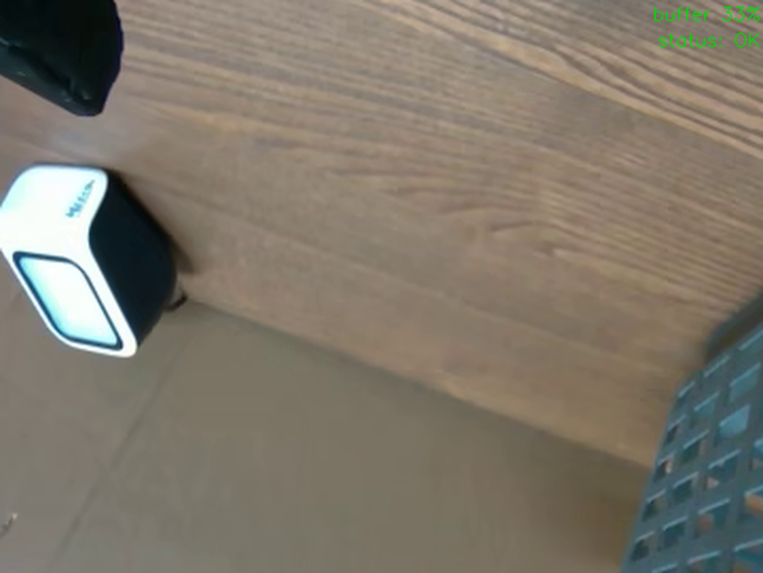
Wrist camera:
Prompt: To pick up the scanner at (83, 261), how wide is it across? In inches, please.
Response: 5 in

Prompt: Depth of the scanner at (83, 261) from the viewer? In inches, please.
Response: 18 in

